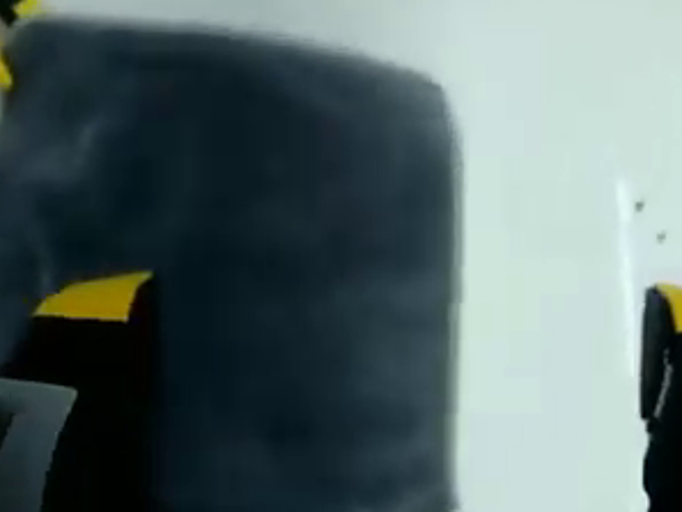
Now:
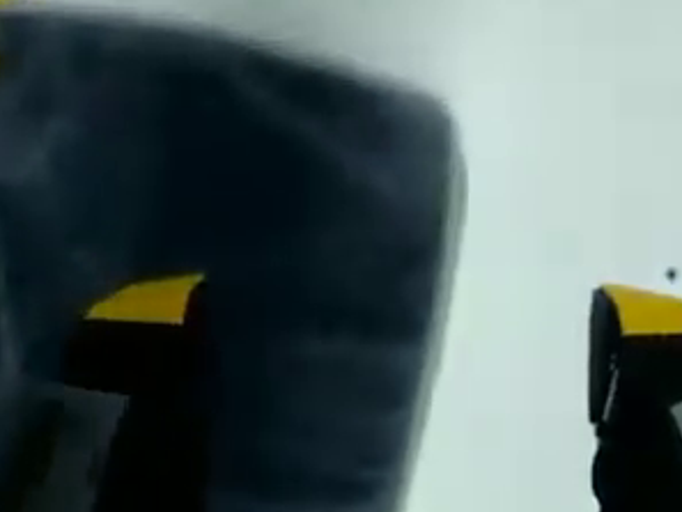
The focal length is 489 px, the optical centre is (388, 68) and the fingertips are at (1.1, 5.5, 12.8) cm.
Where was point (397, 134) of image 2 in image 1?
[399, 111]
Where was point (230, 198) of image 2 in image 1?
[264, 175]
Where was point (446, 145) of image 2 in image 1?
[443, 119]
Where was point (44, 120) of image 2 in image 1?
[82, 118]
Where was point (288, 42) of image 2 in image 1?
[296, 40]
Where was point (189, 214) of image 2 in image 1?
[228, 194]
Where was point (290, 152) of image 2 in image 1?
[312, 131]
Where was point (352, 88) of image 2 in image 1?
[355, 74]
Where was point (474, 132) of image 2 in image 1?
[464, 107]
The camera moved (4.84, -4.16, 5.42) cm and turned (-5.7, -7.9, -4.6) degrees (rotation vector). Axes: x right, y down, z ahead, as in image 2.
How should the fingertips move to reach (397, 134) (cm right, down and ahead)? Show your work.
In image 1: (399, 111)
Lens distortion: small
With the camera's turn undone = (399, 111) rotated by (5.7, 7.9, 4.6) degrees = (465, 66)
Disparity in x = 465 - 397 = 68 px
Pixels from centre = 465 - 388 = 77 px
Depth = (focal length × move right - pixels from centre × move ahead) / disparity = (489 × 4.84 - 77 × 5.42) / 68 = (2366.76 - 417.34) / 68 = 1949.42 / 68 = 28.7 cm
Right of the camera = (x - centre x) × depth / focal length = (397 - 388) × 28.7 / 489 = 0.5 cm
Down from the camera = (y - centre y) × depth / focal length = (134 - 68) × 28.7 / 489 = 3.9 cm
Offset = (right, down, depth) - fingertips = (0.5, 3.9, 28.7) - (1.1, 5.5, 12.8) = (-0.6, -1.6, 15.9) cm
Would closing now pinch that exact spot? no
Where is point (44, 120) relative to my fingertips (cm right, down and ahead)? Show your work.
In image 1: (82, 118)
Lens distortion: too large to triangulate
Depth ≈ 25.5 cm
Right of the camera ≈ -22.0 cm
Down from the camera ≈ 3.3 cm
Offset = (right, down, depth) - fingertips = (-22.0, 3.3, 25.5) - (1.1, 5.5, 12.8) = (-23.1, -2.2, 12.7) cm
Would closing now pinch that exact spot? no
